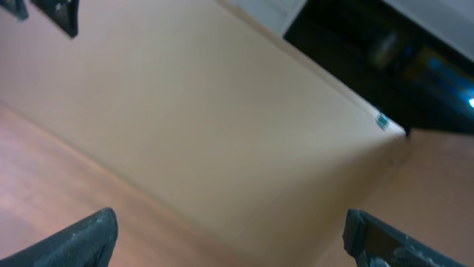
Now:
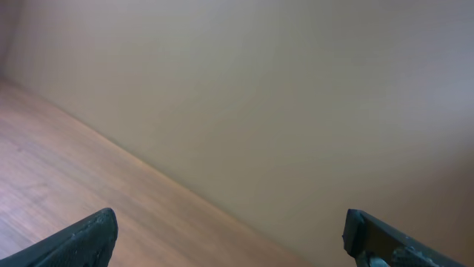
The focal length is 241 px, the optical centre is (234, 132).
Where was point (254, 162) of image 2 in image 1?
[188, 173]
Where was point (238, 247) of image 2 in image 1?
[171, 232]
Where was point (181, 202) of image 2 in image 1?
[130, 199]
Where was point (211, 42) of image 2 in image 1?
[165, 82]
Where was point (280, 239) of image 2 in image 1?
[201, 227]
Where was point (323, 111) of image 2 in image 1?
[238, 143]
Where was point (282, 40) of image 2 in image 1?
[216, 91]
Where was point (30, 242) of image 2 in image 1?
[34, 228]
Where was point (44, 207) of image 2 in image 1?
[34, 204]
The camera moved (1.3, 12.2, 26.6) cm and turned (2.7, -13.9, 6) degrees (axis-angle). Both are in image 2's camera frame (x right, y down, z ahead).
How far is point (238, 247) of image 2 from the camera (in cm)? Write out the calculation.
Same point in image 1: (171, 232)
Lens distortion: small
With the camera's turn undone = (171, 232) rotated by (-2.7, 13.9, -6) degrees = (241, 246)
Disparity in x = 241 - 238 = 3 px, too small to triangulate
Depth by eye ≈ 56.3 cm
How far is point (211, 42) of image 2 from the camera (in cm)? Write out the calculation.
Same point in image 1: (165, 82)
Lens distortion: small
With the camera's turn undone = (165, 82) rotated by (-2.7, 13.9, -6) degrees = (221, 100)
Disparity in y = 100 - 42 = 58 px
Pixels from centre = 100 - 132 = -32 px
Depth = (focal length * move down - pixels from centre * move ahead) / disparity = (241 * 12.2 - (-32) * 26.6) / 58 = (2940.2 - (-851.2)) / 58 = 3791.4 / 58 = 65.4 cm
